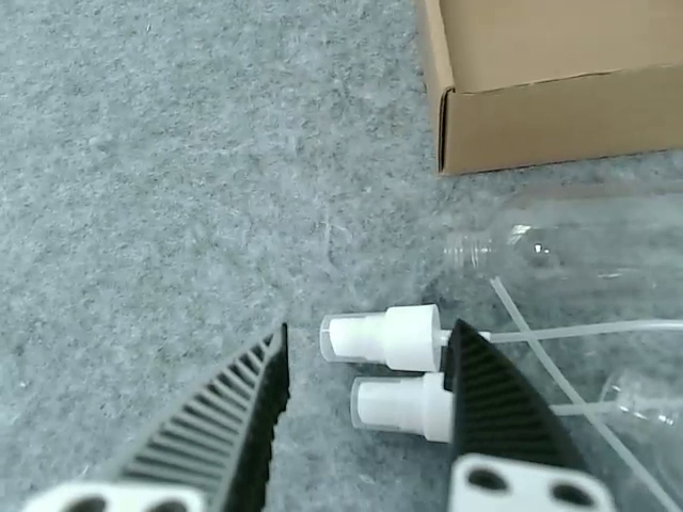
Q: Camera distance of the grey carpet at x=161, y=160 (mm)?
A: 246mm
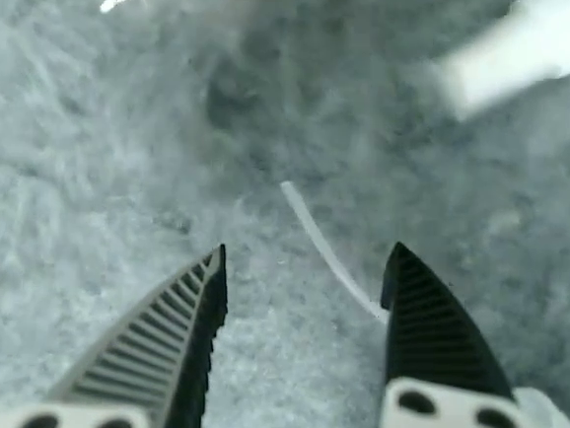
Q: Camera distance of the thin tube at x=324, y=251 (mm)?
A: 136mm
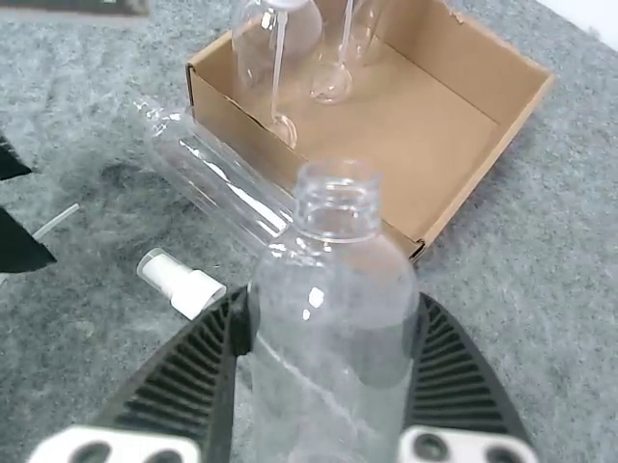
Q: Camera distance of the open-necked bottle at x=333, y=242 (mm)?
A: 122mm
